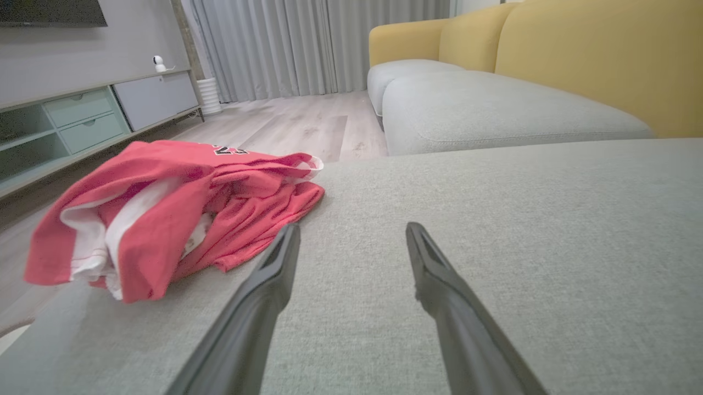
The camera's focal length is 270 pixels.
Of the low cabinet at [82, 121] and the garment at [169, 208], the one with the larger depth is the low cabinet.
